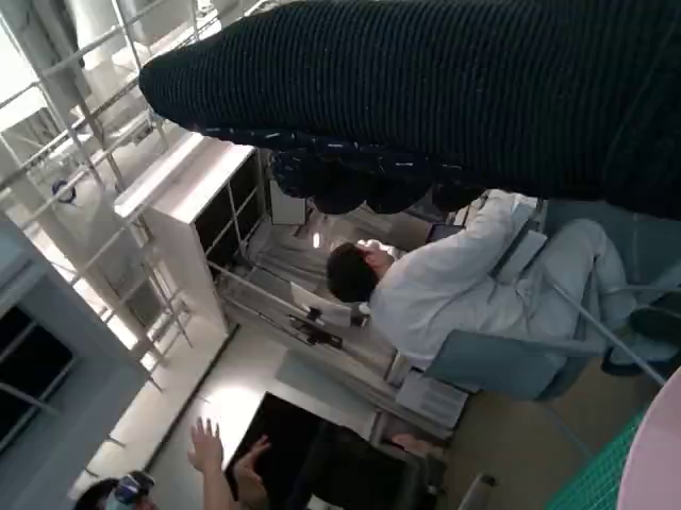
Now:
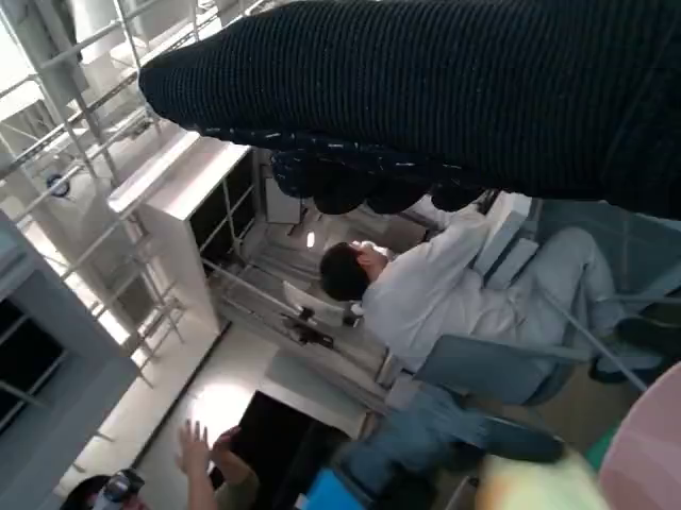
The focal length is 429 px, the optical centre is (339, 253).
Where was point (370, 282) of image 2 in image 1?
[378, 281]
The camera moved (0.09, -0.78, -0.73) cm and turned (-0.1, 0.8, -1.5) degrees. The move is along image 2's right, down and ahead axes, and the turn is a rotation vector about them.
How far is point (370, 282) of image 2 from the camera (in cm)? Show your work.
Match in image 1: (378, 281)
Lens distortion: small
Without the rotation = (378, 281) rotated by (0.1, -0.8, 1.5) degrees = (371, 281)
Parallax in x = 371 − 370 = 1 px, too small to triangulate
Estimated depth ≈ 124.1 cm
